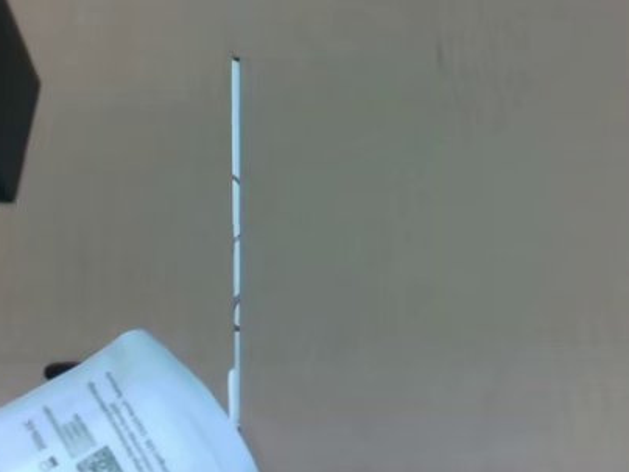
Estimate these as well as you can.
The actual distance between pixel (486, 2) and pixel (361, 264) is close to 118 mm.
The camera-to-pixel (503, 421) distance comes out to 282 mm.
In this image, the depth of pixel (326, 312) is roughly 286 mm.
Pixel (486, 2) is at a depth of 347 mm.
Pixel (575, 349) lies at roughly 296 mm from the camera.
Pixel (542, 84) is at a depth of 336 mm.
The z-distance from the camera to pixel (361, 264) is 294 mm.
